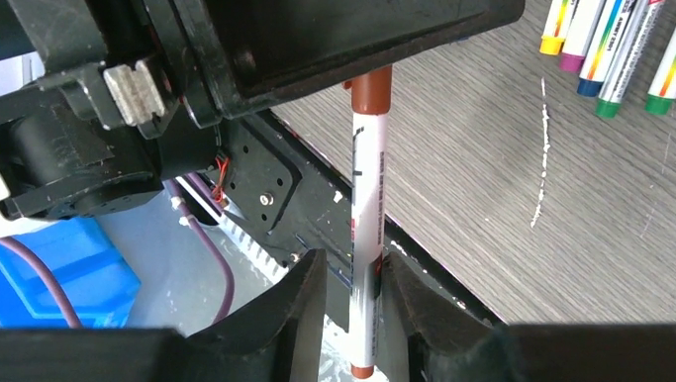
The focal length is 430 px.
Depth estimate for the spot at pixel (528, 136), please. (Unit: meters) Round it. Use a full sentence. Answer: The distance from the camera to the spot at pixel (528, 136) is 0.22 m.
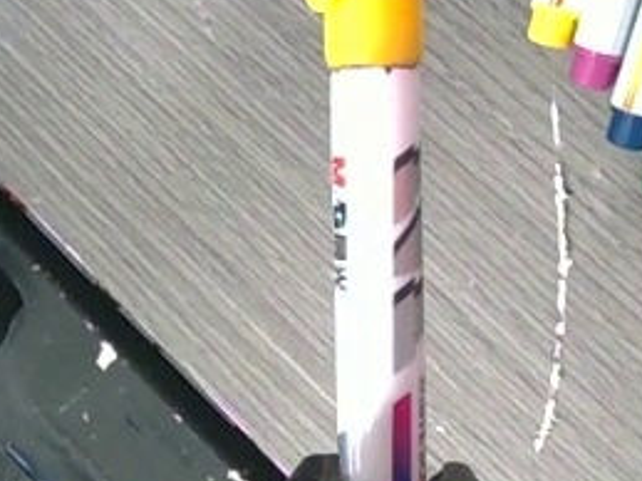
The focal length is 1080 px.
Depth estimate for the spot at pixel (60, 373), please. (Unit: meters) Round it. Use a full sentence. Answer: The distance from the camera to the spot at pixel (60, 373) is 0.33 m.
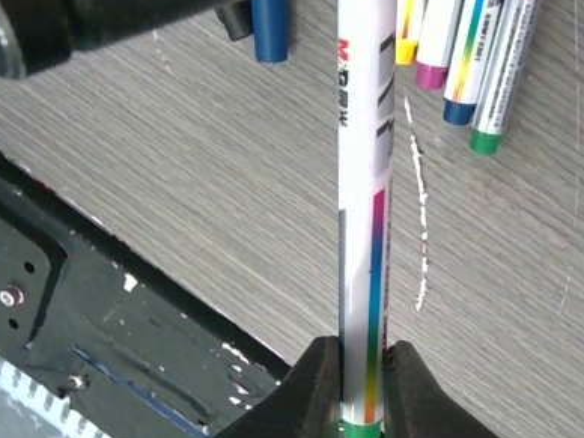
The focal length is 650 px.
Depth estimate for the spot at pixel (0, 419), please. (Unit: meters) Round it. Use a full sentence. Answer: The distance from the camera to the spot at pixel (0, 419) is 0.39 m.
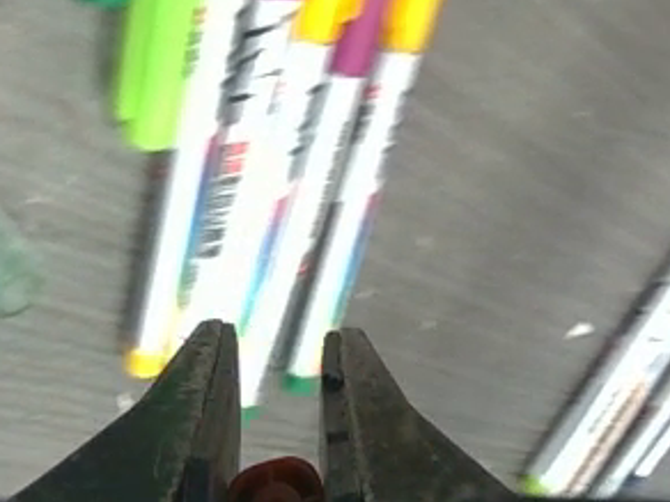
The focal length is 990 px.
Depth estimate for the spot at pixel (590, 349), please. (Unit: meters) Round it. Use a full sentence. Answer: The distance from the camera to the spot at pixel (590, 349) is 0.37 m.
